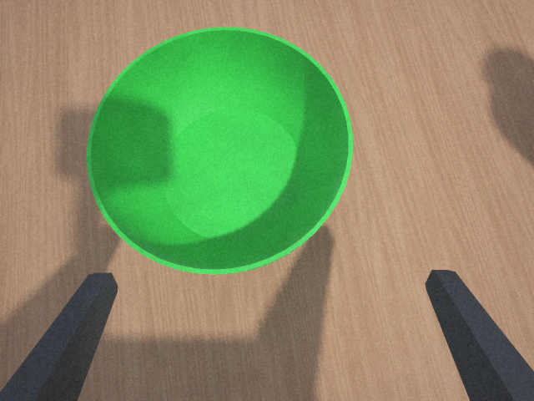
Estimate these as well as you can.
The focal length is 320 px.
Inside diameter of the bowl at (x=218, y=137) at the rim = 10.7 cm
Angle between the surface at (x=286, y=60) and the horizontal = 86°
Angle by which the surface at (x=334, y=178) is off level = 78°
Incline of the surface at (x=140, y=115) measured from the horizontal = 71°
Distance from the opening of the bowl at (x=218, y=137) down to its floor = 4.2 cm
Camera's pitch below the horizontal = 75°
